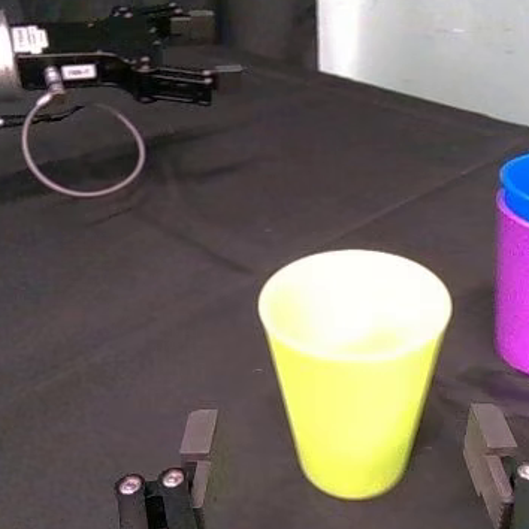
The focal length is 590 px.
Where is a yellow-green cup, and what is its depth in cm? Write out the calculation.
Location: (354, 319)
Endpoints: (305, 474), (371, 251)
Apparent size = √((371 − 305)² + (474 − 251)²) = 233 px
True size ≈ 9.1 cm
Distance = focal length × true size ÷ apparent size = 590 × 9.1 ÷ 233 = 23.0 cm
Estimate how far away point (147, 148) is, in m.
0.547
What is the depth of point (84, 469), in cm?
24.8
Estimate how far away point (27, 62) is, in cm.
38.4
